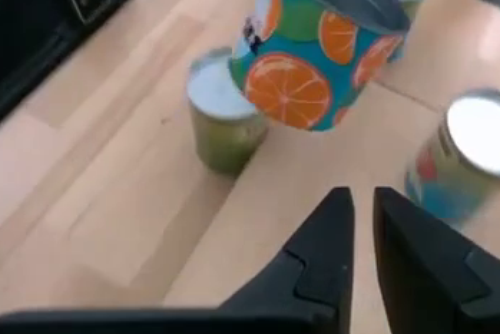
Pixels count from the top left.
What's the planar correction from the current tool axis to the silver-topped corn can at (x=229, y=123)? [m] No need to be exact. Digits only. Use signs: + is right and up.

[-0.08, -0.06]

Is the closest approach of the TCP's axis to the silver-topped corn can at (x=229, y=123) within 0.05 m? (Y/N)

N

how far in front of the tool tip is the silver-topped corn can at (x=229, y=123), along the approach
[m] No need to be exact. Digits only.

0.24

